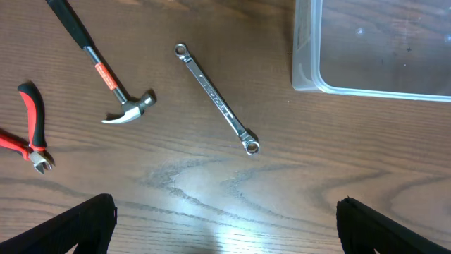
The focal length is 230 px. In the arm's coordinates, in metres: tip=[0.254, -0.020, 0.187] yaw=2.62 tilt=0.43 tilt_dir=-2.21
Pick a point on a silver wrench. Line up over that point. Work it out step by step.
Silver wrench: pixel (251, 144)
Where the gripper would land: (217, 149)
Gap right in the picture ≈ 0.043 m
Gap up in the picture ≈ 0.006 m
Picture right, in the arm's axes = (cos(yaw), sin(yaw)) = (cos(2.62), sin(2.62)) = (-0.867, 0.498)
Picture up, in the arm's axes = (-sin(yaw), cos(yaw)) = (-0.498, -0.867)
Move = gap right × picture right + gap up × picture up = 0.043 × (-0.867, 0.498) + 0.006 × (-0.498, -0.867) = (-0.040, 0.016) m
Goal = tip + move = (0.254, -0.020) + (-0.040, 0.016) = (0.214, -0.004) m
Length of the move = √((-0.040)² + 0.016²) = 0.043 m
Lined up before the move (within 0.02 m)? 0.043 ≥ 0.02, so no
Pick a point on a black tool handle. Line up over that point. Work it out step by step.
Black tool handle: pixel (27, 89)
Where the gripper would land: (217, 149)
Gap right in the picture ≈ -0.233 m
Gap up in the picture ≈ 0.074 m
Picture right, in the arm's axes = (cos(yaw), sin(yaw)) = (cos(2.62), sin(2.62)) = (-0.867, 0.498)
Picture up, in the arm's axes = (-sin(yaw), cos(yaw)) = (-0.498, -0.867)
Move = gap right × picture right + gap up × picture up = -0.233 × (-0.867, 0.498) + 0.074 × (-0.498, -0.867) = (0.165, -0.180) m
Goal = tip + move = (0.254, -0.020) + (0.165, -0.180) = (0.419, -0.200) m
Length of the move = √(0.165² + (-0.180)²) = 0.244 m
Lined up before the move (within 0.02 m)? 0.244 ≥ 0.02, so no
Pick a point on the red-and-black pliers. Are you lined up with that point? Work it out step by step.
Red-and-black pliers: pixel (32, 151)
Where the gripper would land: (217, 149)
Gap right in the picture ≈ -0.229 m
Gap up in the picture ≈ -0.003 m
Picture right, in the arm's axes = (cos(yaw), sin(yaw)) = (cos(2.62), sin(2.62)) = (-0.867, 0.498)
Picture up, in the arm's axes = (-sin(yaw), cos(yaw)) = (-0.498, -0.867)
Move = gap right × picture right + gap up × picture up = -0.229 × (-0.867, 0.498) + (-0.003) × (-0.498, -0.867) = (0.200, -0.111) m
Goal = tip + move = (0.254, -0.020) + (0.200, -0.111) = (0.454, -0.131) m
Length of the move = √(0.200² + (-0.111)²) = 0.229 m
Lined up (within 0.02 m)? 0.229 ≥ 0.02, so no
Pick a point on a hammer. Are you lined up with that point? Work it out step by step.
Hammer: pixel (134, 108)
Where the gripper would land: (217, 149)
Gap right in the picture ≈ -0.101 m
Gap up in the picture ≈ 0.051 m
Picture right, in the arm's axes = (cos(yaw), sin(yaw)) = (cos(2.62), sin(2.62)) = (-0.867, 0.498)
Picture up, in the arm's axes = (-sin(yaw), cos(yaw)) = (-0.498, -0.867)
Move = gap right × picture right + gap up × picture up = -0.101 × (-0.867, 0.498) + 0.051 × (-0.498, -0.867) = (0.062, -0.095) m
Goal = tip + move = (0.254, -0.020) + (0.062, -0.095) = (0.316, -0.115) m
Length of the move = √(0.062² + (-0.095)²) = 0.113 m
Lined up (within 0.02 m)? 0.113 ≥ 0.02, so no
